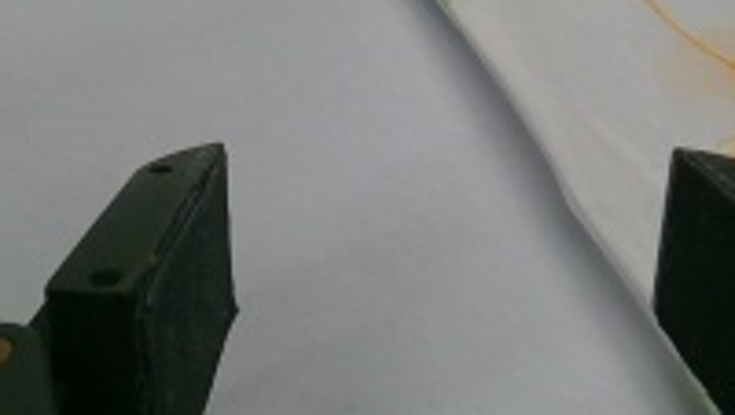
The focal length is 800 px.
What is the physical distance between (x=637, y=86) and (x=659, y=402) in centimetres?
7.8

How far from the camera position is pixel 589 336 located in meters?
0.167

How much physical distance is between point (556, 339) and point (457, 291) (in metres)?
0.023

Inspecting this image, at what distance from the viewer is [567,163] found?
18.3 centimetres

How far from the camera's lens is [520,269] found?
0.565 feet

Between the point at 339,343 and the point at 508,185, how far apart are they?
0.053m

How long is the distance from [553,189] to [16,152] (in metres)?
0.117

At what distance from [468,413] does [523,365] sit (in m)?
0.015

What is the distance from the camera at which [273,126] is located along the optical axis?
0.591 feet

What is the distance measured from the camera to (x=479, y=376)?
0.531 ft

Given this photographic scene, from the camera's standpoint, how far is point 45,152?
16.9 centimetres

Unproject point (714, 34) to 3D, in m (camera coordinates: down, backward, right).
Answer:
(-0.046, -0.209, 0.092)

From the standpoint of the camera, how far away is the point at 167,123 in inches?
6.92

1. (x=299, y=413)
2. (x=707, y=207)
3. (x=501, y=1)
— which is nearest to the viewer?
(x=707, y=207)

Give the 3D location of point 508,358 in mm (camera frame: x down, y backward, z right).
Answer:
(31, -164, 29)

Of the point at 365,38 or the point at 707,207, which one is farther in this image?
the point at 365,38

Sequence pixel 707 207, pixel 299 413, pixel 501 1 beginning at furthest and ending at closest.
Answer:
pixel 501 1 > pixel 299 413 > pixel 707 207

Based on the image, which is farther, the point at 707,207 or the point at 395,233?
the point at 395,233

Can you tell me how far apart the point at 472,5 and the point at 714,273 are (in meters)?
0.127

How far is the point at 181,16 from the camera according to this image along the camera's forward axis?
19.2 cm

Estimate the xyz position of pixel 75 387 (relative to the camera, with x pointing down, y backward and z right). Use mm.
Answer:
(17, -74, -27)

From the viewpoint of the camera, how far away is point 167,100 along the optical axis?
0.178 metres
